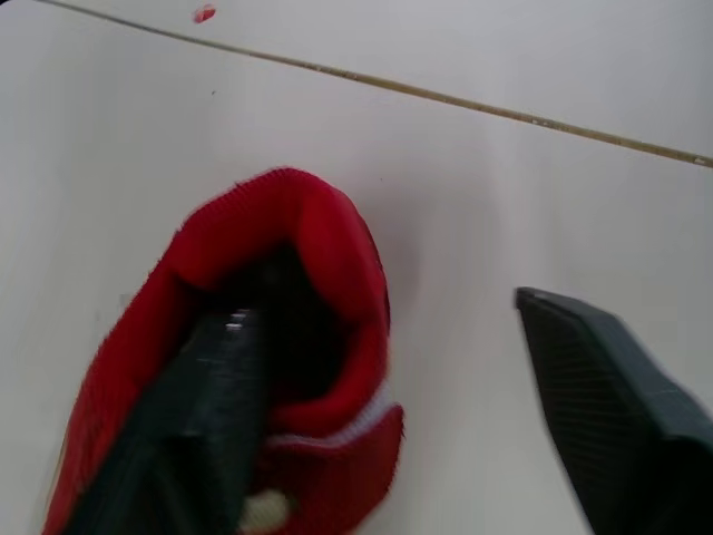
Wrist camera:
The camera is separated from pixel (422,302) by 11.9 cm.
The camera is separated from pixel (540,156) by 13.9 cm.
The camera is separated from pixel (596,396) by 6.6 cm.
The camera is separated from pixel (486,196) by 13.6 cm.
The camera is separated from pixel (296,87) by 15.8 cm.
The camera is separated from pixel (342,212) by 9.0 cm.
